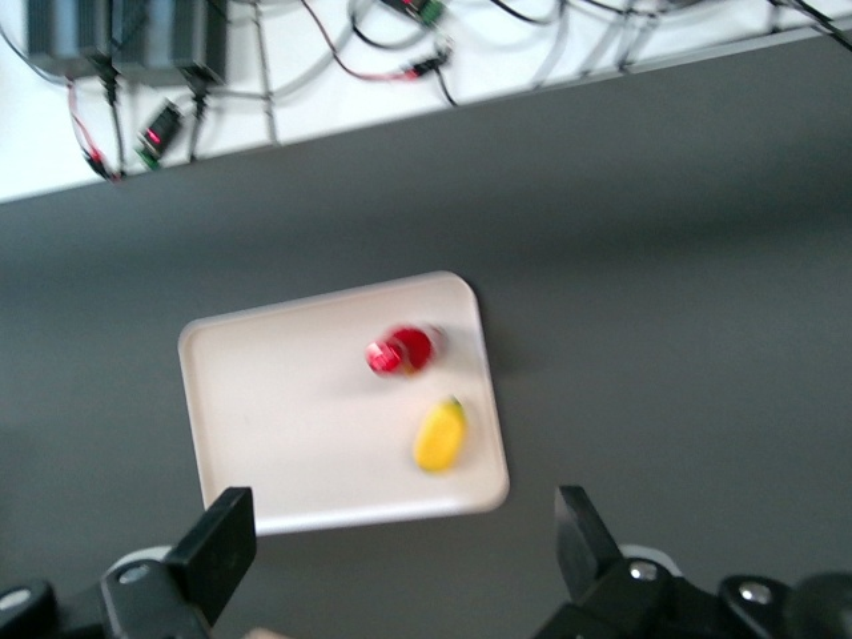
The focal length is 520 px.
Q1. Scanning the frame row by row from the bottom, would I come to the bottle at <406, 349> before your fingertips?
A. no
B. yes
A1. A

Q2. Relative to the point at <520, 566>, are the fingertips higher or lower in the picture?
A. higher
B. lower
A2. A

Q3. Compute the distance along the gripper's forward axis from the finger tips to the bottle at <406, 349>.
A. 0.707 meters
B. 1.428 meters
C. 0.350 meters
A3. C

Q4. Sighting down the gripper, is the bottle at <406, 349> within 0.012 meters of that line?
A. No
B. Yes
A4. A

